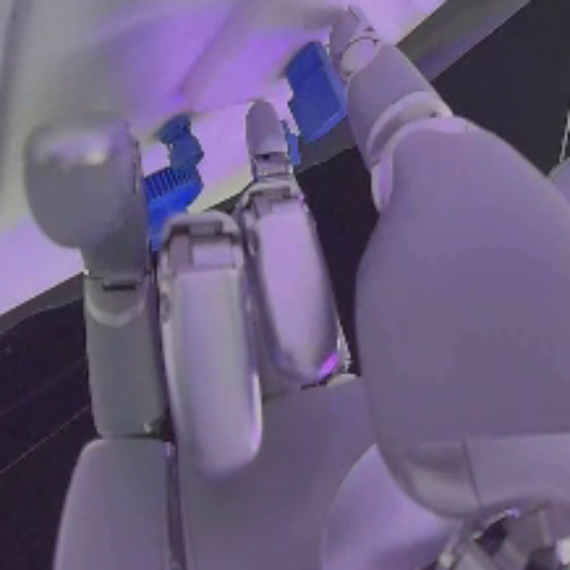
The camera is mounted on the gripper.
Q: I'd like the distance from the camera to the point at x=184, y=95.
A: 12.1 cm
Q: How much is the distance from the point at x=184, y=134 to the point at x=220, y=192?
A: 17.2 cm
Q: Could you estimate how far the point at x=184, y=134 is from the camera?
A: 13.5 cm
Q: From where this photo was taken, how far away is the point at x=275, y=27?
A: 10.3 cm
Q: Verify: the point at x=335, y=184 has smaller depth from the camera than the point at x=220, y=192. Write 1 for yes and 0 for no.
A: 0
Q: Give the 3D distance separating the point at x=335, y=184 and the point at x=184, y=95.
A: 86.1 cm
Q: How far from the camera would you say the point at x=210, y=11 is?
A: 8.7 cm
